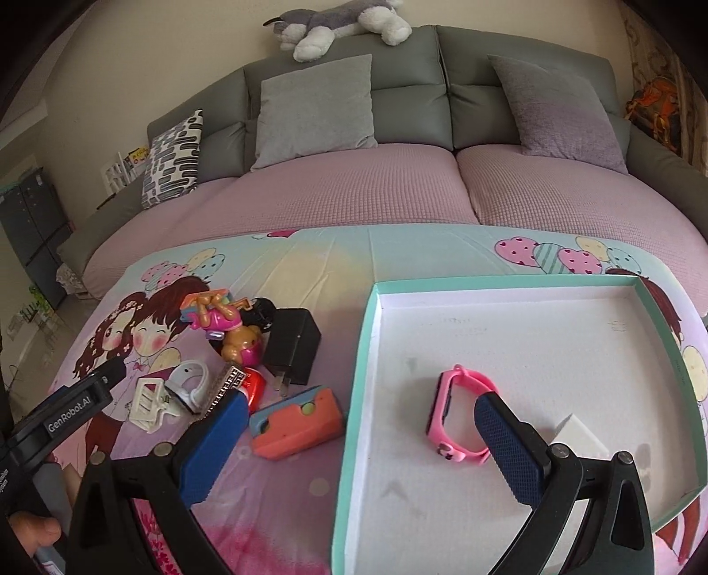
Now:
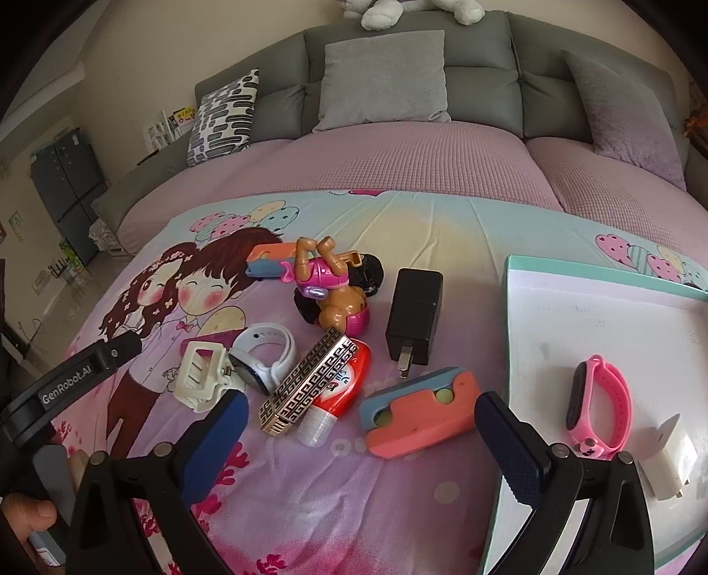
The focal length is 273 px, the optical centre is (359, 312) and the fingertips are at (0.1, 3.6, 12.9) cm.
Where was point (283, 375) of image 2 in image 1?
[201, 399]
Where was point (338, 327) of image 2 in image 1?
[234, 359]
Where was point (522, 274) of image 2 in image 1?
[394, 297]
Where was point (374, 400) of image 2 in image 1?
[258, 414]
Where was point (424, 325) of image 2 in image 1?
[288, 354]
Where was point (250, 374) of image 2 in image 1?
[179, 400]
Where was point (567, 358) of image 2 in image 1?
[435, 369]
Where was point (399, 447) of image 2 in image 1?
[274, 449]
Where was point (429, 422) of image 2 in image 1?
[295, 429]
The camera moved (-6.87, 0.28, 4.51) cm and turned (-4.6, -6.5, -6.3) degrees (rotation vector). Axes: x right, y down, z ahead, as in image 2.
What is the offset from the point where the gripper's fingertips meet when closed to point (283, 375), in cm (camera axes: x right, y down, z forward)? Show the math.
In image 1: (201, 399)
Lens distortion: too large to triangulate
Estimated depth ≈ 16.8 cm
Right of the camera ≈ -4.8 cm
Down from the camera ≈ 4.1 cm
Offset = (right, down, depth) − fingertips = (-4.8, 4.1, 16.8) − (0.1, 3.6, 12.9) = (-4.9, 0.5, 3.9) cm
Between the fingers? no
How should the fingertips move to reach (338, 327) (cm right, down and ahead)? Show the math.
In image 1: (234, 359)
Lens distortion: too large to triangulate
Estimated depth ≈ 17.5 cm
Right of the camera = (x − centre x) × depth ÷ focal length = (338 − 359) × 17.5 ÷ 273 = -1.3 cm
Down from the camera = (y − centre y) × depth ÷ focal length = (327 − 312) × 17.5 ÷ 273 = 1.0 cm
Offset = (right, down, depth) − fingertips = (-1.3, 1.0, 17.5) − (0.1, 3.6, 12.9) = (-1.4, -2.6, 4.6) cm
Between the fingers? no
